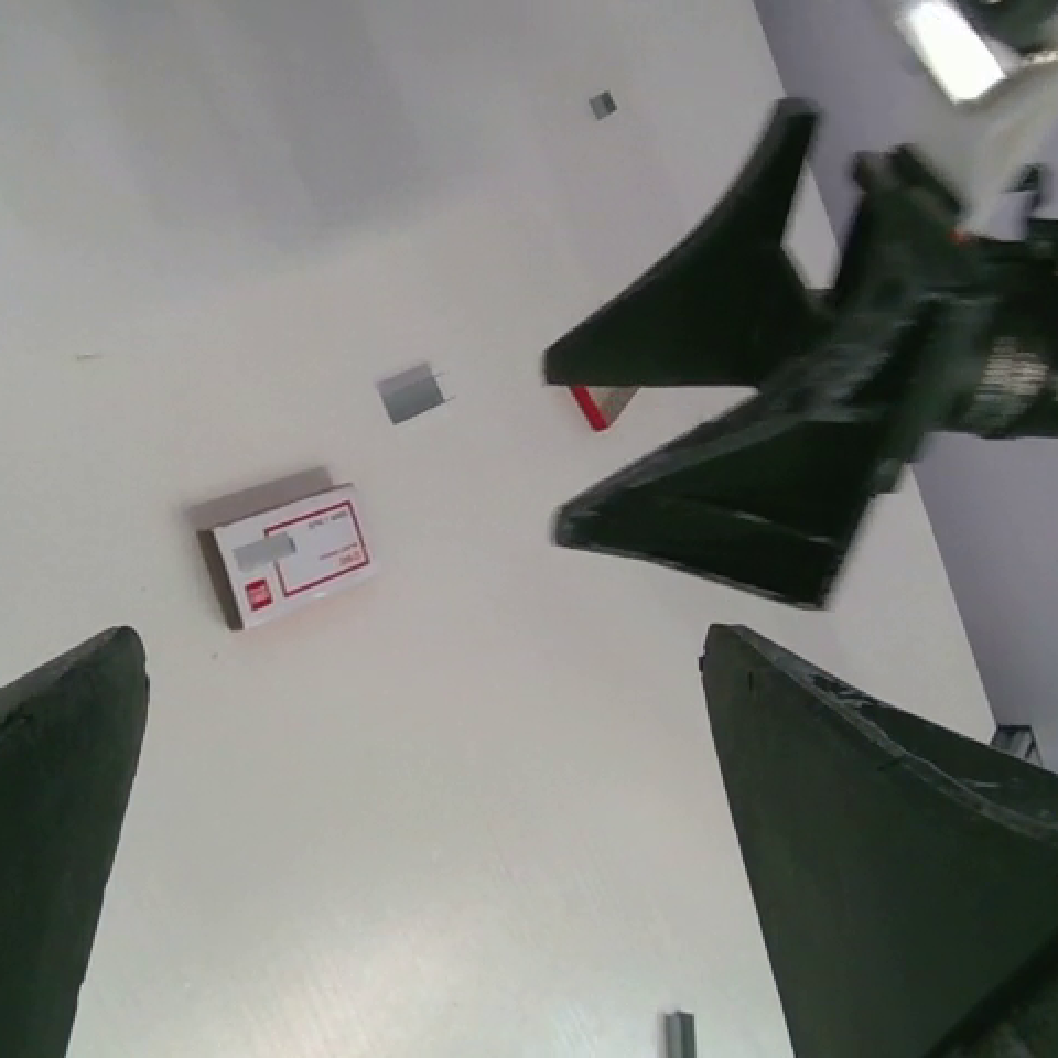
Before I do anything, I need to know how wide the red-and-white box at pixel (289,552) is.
Approximately 38 millimeters.

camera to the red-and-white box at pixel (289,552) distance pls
Approximately 358 millimeters.

